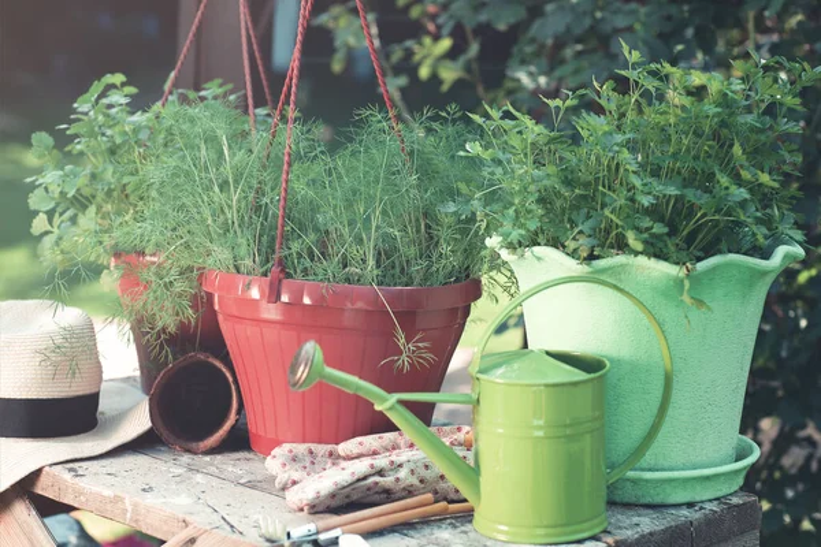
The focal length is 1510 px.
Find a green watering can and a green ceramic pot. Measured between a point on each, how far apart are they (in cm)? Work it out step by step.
Green watering can: at (522, 432), depth: about 130.5 cm
Green ceramic pot: at (639, 353), depth: about 138.6 cm
Difference across the image: about 13.1 cm
Depth difference = 138.6 - 130.5 = 8.1 cm
Total distance = sqrt(difference across the image^2 + depth difference^2) = sqrt(13.1^2 + 8.1^2) = 15.4 cm
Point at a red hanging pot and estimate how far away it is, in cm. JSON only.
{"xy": [342, 345], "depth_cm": 148.5}
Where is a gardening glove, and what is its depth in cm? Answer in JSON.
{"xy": [364, 469], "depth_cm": 139.1}
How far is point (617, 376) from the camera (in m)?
1.395
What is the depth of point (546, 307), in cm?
142.4
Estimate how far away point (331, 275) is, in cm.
150.5
